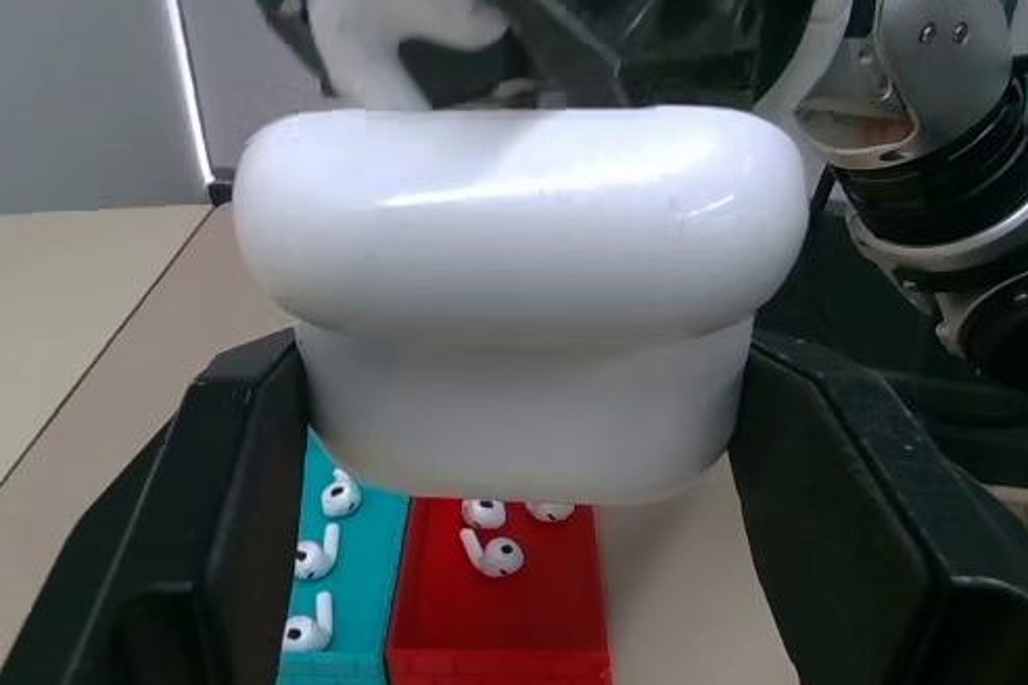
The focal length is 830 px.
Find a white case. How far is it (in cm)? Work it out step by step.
Pixel: (517, 280)
Endpoints: (282, 310), (762, 304)
Apparent span = √((762 - 282)² + (310 - 304)²) = 480 px
Real span ≈ 4.4 cm
Depth = focal length · real span / apparent span = 830 · 4.4 / 480 = 7.6 cm
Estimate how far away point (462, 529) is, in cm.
33.2
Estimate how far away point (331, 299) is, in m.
0.075
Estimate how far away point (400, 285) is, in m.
0.073
